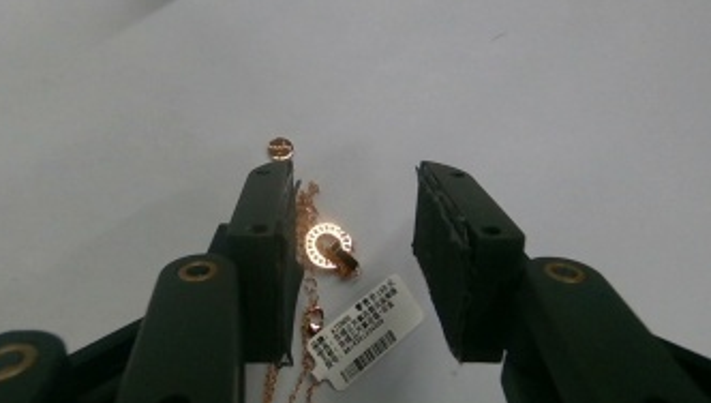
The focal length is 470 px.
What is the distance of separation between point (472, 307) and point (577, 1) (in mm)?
151

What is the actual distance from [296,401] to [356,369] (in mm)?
16

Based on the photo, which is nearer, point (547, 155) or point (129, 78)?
point (129, 78)

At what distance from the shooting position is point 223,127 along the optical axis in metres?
0.13

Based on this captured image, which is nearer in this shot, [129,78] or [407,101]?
[129,78]

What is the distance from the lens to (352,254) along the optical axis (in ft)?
0.41

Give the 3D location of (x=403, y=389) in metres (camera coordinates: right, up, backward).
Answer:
(0.012, -0.047, -0.116)

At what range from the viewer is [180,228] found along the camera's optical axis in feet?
0.38

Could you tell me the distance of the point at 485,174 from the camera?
0.14 m

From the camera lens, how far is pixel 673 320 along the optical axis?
14.5 cm

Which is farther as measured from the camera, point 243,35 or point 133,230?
point 243,35

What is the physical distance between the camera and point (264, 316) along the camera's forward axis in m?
0.08

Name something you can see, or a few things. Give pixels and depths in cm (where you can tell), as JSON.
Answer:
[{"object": "white barcode tag", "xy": [365, 331], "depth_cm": 11.7}, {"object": "ring pendant", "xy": [328, 245]}]

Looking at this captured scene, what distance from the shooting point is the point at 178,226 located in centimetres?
11.5

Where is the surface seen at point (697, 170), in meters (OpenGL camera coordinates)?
(0.118, 0.011, -0.168)

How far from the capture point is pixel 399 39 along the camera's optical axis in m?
0.15

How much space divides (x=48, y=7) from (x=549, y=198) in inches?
6.20

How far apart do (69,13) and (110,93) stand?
0.092ft
